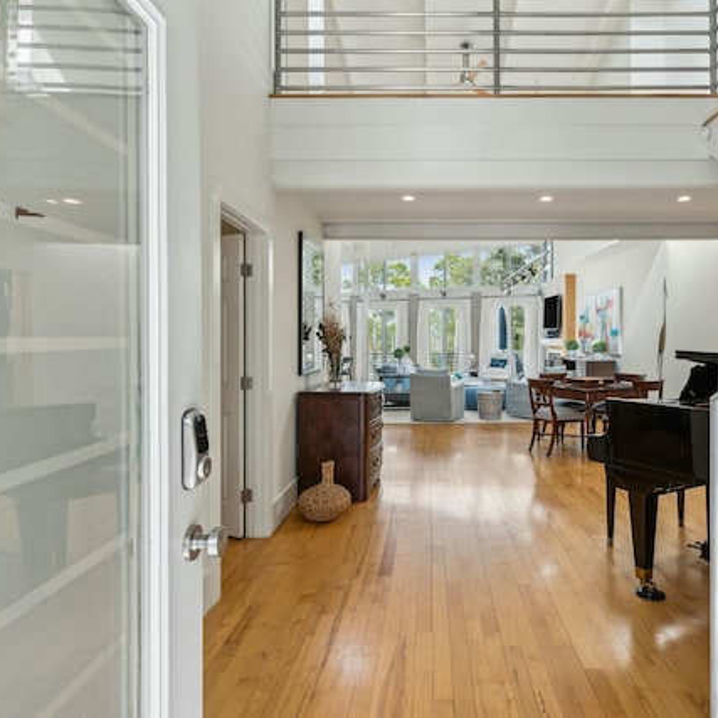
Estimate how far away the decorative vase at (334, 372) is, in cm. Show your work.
Edges: (335, 353), (335, 387)
True size ≈ 28.8 cm
Size in the image = 387 - 353 = 34 px
Focal length ≈ 570 px
Distance from the camera = focal length × true size / size in the image = 570 × 28.8 / 34 = 482.8 cm
